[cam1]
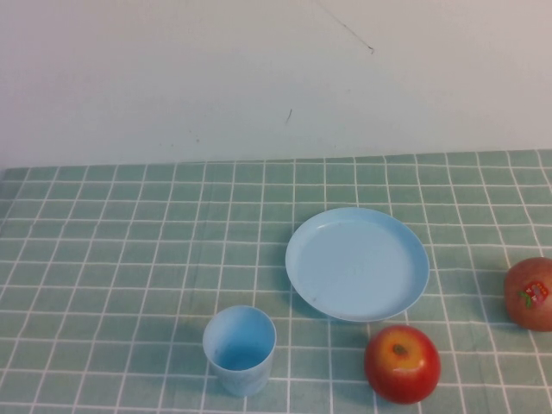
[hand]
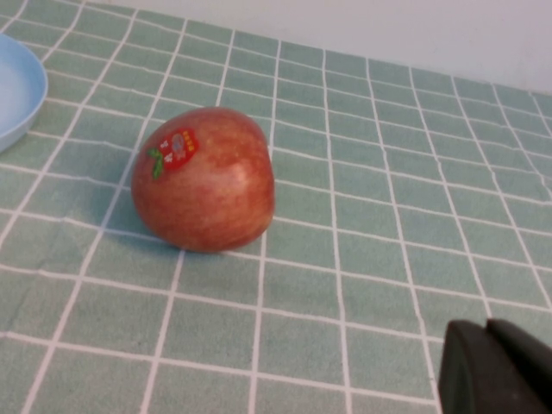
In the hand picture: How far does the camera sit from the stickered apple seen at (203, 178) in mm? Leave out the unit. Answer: 280
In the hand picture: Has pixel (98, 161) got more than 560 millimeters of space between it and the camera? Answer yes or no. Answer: No
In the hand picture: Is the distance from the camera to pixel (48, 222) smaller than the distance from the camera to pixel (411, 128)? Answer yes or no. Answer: Yes
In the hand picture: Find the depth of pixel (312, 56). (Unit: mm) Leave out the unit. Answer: 559
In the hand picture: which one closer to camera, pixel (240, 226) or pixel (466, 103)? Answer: pixel (240, 226)
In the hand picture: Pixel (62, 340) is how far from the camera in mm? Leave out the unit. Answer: 276
